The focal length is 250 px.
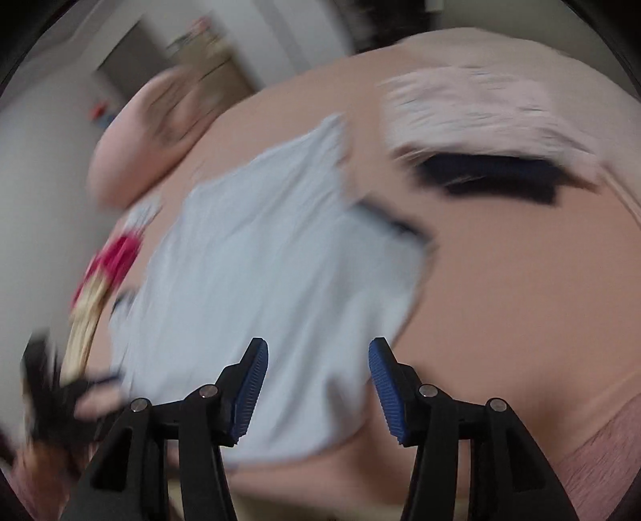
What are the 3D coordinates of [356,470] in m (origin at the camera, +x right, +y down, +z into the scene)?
(0.025, 0.134, 0.131)

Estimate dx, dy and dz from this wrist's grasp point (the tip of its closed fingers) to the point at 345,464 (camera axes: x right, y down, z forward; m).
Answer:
(0.017, 0.096, 0.008)

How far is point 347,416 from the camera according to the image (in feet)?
0.506

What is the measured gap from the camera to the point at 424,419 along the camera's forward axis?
6.6 cm

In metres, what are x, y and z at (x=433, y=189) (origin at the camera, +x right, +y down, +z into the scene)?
(0.117, -0.091, 0.225)

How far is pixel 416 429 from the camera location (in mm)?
63

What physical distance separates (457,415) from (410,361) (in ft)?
0.340

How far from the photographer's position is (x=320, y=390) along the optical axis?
6.73 inches

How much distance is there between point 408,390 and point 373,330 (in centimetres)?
10.2

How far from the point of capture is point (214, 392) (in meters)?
0.074

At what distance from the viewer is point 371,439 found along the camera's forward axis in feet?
0.459

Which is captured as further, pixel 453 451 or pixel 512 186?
pixel 512 186

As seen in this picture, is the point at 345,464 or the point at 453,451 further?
the point at 345,464

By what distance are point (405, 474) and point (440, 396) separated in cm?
9.8

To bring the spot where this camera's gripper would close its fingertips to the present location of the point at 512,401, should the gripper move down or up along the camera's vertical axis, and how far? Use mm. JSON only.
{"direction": "down", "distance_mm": 48}

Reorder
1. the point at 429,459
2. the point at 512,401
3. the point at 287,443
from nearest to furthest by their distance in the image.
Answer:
1. the point at 429,459
2. the point at 512,401
3. the point at 287,443

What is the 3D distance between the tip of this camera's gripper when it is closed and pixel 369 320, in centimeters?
6.7

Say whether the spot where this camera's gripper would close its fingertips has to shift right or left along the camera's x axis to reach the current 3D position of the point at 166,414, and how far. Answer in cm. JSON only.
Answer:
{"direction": "left", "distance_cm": 5.5}

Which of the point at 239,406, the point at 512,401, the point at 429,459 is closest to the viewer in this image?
the point at 429,459

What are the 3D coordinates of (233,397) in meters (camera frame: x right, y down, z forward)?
(-0.031, 0.042, 0.075)

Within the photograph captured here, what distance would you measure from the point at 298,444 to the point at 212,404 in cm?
12.1

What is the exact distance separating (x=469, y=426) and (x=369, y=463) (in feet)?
0.344

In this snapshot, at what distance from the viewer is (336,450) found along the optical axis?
0.145 m

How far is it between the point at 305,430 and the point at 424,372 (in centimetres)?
9.6

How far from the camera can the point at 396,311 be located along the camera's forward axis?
181 mm

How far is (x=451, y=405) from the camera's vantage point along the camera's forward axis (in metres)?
0.067

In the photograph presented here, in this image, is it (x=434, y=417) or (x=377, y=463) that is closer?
(x=434, y=417)
